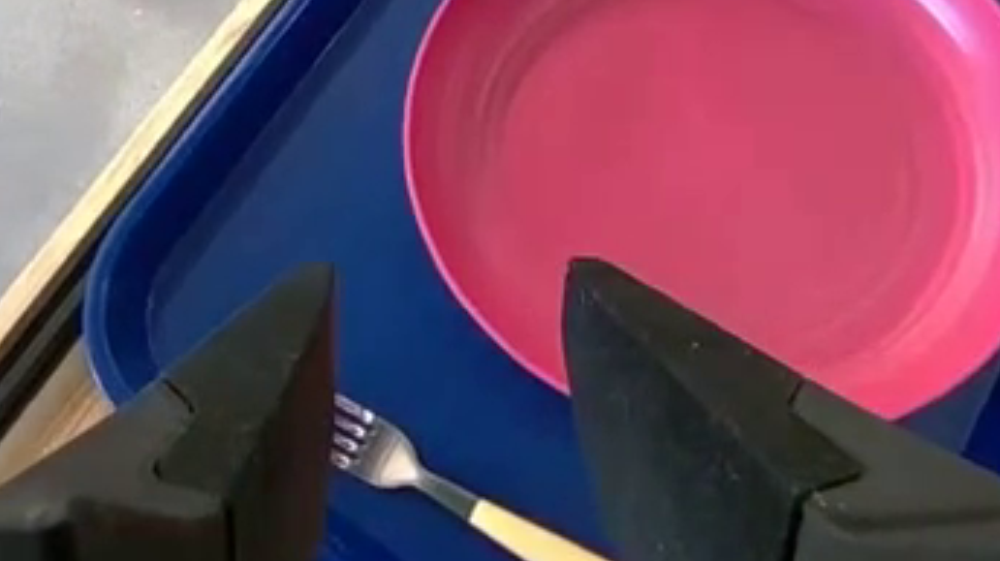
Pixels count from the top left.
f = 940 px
If the pink plate at pixel (734,106) must leave the photo by the nearest side, which way does it travel, left or right?
Answer: Right.
If you stood opposite the camera facing the lens, which side is the pink plate at pixel (734,106) on, right or left?
Answer: Left.
